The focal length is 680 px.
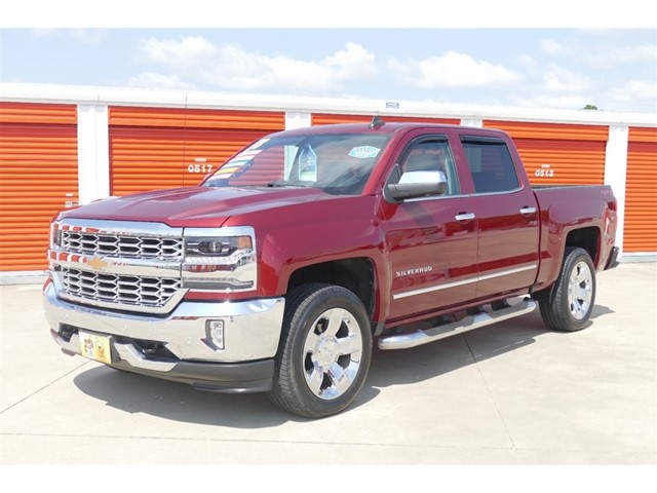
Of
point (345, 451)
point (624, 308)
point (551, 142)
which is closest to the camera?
point (345, 451)

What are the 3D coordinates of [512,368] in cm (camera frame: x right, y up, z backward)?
(157, -104, -583)

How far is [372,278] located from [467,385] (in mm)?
1237

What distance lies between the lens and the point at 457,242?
17.7 feet

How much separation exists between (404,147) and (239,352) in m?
2.16

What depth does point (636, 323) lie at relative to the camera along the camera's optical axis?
7.78 metres

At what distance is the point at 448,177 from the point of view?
18.5 ft

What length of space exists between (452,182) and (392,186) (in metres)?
0.94

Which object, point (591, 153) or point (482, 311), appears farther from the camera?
point (591, 153)

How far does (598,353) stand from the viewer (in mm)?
6332

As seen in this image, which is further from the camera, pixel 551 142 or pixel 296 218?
pixel 551 142

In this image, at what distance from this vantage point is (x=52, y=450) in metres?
3.97

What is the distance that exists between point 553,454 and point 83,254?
3159 millimetres

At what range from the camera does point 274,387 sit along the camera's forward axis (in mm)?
4277

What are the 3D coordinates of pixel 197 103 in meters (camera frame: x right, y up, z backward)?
(-2.18, 2.39, -11.40)

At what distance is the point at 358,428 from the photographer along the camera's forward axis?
14.2ft

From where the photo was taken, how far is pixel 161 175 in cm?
1156

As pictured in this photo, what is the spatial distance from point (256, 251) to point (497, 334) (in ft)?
13.1

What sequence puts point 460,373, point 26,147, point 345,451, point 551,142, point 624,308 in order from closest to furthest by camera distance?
point 345,451 → point 460,373 → point 624,308 → point 26,147 → point 551,142

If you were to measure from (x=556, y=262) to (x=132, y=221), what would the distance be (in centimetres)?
426

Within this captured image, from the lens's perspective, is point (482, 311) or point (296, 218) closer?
point (296, 218)

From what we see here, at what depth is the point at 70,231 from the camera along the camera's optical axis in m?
4.53

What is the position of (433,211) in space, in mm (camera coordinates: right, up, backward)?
(807, 272, -5242)
